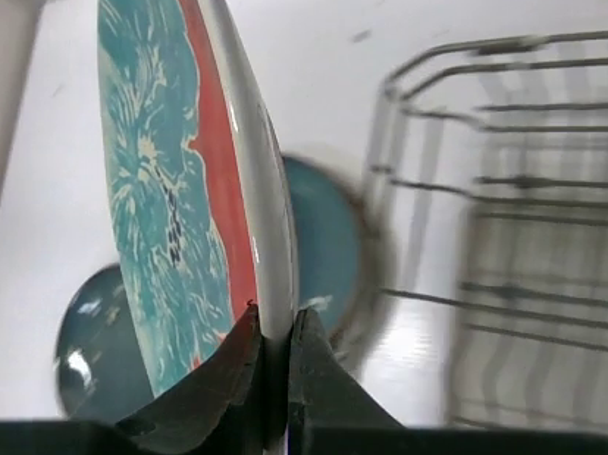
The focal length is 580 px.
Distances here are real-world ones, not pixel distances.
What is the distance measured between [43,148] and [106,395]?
38.6 cm

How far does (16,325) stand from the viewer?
2.566ft

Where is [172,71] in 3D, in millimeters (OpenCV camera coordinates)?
(-46, -55, 204)

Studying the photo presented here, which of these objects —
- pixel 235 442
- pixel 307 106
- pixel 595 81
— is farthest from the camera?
pixel 307 106

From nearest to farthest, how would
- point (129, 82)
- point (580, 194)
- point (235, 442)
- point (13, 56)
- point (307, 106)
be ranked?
point (235, 442)
point (129, 82)
point (580, 194)
point (307, 106)
point (13, 56)

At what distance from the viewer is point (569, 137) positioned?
1.563 feet

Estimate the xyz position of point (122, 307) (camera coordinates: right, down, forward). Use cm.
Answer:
(-21.4, 9.5, 67.6)

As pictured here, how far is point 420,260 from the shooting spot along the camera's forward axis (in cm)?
51.8

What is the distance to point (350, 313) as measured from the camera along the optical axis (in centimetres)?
50.5

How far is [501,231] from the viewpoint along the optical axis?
44.1 centimetres

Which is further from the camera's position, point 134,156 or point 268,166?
point 134,156

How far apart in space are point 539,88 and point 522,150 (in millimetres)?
56

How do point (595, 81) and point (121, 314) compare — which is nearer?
point (595, 81)

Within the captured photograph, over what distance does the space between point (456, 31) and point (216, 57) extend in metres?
0.467

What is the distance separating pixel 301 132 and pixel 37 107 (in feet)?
1.564

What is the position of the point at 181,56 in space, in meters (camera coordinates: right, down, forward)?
(-0.041, -0.057, 0.194)

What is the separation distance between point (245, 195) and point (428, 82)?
46.0 centimetres

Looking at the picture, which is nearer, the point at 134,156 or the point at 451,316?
the point at 134,156

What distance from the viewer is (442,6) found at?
22.12 inches

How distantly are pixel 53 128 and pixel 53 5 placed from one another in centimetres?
21.4

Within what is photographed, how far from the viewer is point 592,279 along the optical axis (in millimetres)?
404

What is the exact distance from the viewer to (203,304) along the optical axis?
22.5cm

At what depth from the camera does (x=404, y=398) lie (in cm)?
49.8
